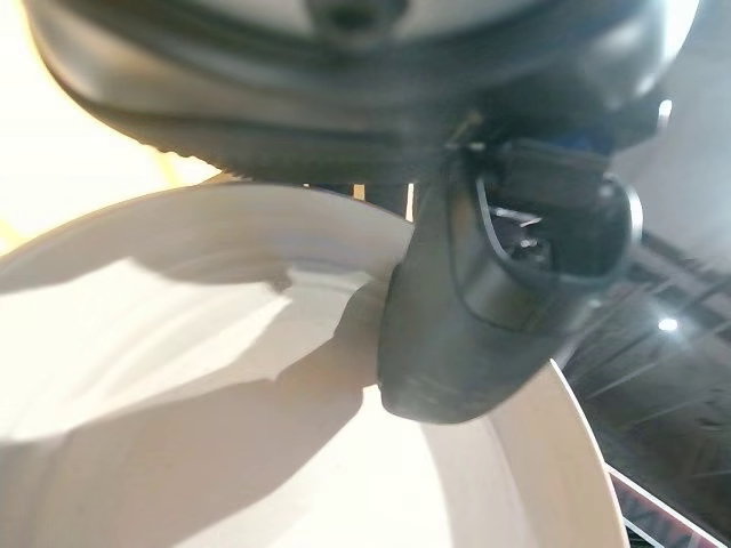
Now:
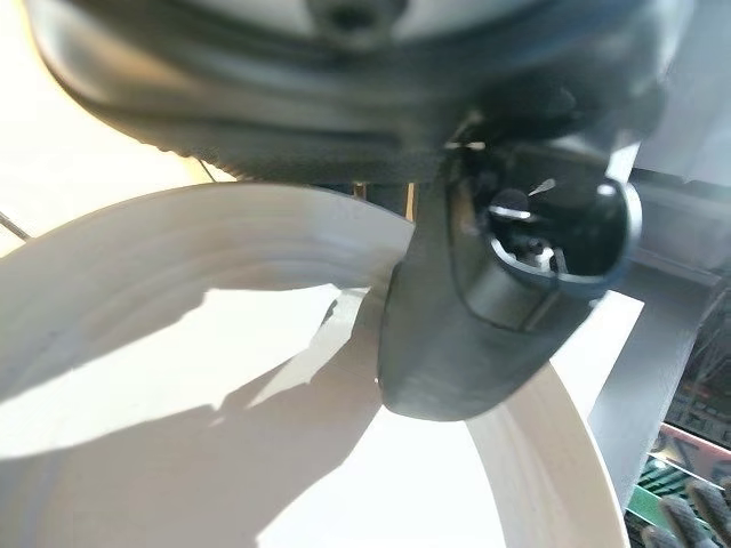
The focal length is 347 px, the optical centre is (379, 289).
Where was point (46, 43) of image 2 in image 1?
on the gripper
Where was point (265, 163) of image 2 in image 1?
on the gripper
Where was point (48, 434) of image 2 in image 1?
out of view
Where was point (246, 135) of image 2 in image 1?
on the gripper
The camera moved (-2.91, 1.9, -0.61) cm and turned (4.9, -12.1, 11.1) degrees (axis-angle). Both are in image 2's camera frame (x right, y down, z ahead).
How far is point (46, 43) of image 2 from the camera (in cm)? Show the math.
Match in image 1: it moves with the camera, so can't triangulate
Depth by eye ≈ 5.1 cm
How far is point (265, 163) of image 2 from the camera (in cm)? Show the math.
Match in image 1: it moves with the camera, so can't triangulate
Depth by eye ≈ 7.7 cm
